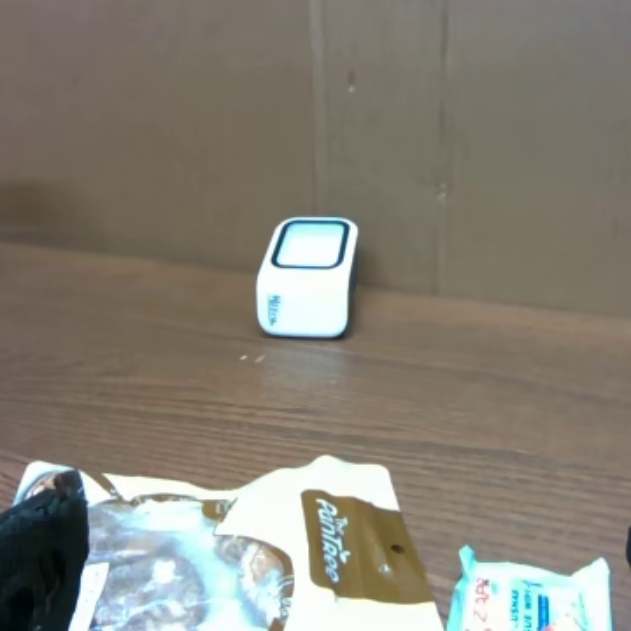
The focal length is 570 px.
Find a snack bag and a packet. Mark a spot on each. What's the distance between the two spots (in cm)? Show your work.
Snack bag: pixel (281, 554), depth ≈ 28.4 cm
Packet: pixel (514, 596), depth ≈ 26.0 cm
Offset in the image plane ≈ 11.1 cm
Depth offset = 28.4 - 26.0 = 2.4 cm
Distance = √(offset in the image plane² + depth offset²) = √(11.1² + 2.4²) = 11.4 cm
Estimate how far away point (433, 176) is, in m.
0.60
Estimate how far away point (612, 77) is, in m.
0.50
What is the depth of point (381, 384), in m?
0.48
